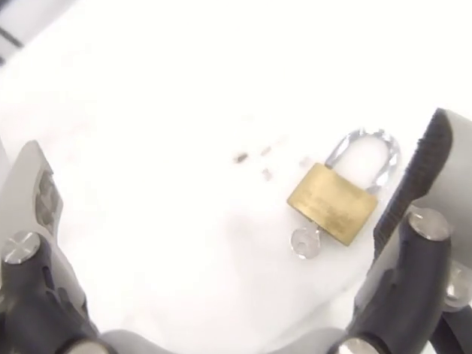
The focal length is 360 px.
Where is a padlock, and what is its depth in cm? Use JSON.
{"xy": [329, 201], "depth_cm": 21.7}
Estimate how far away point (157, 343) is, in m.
0.23
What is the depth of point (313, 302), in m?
0.21
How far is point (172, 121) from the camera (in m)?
0.31
